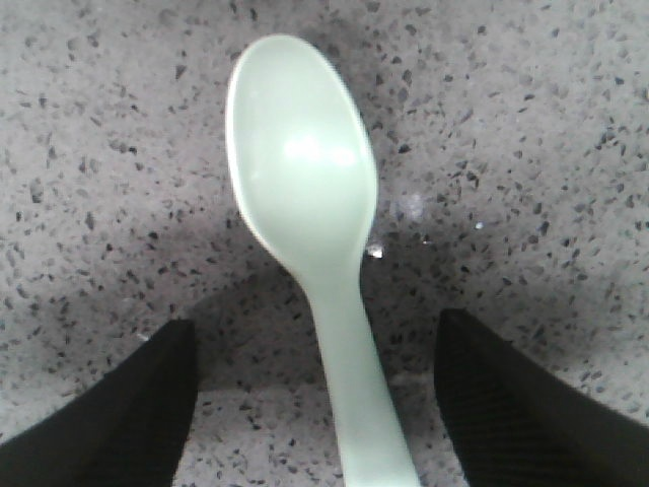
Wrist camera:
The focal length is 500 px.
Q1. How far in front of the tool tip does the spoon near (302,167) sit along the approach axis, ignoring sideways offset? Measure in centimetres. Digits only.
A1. 1.9

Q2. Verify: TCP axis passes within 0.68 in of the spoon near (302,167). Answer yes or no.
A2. No.

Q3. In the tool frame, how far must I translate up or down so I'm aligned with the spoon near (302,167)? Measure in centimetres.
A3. 4.0 up

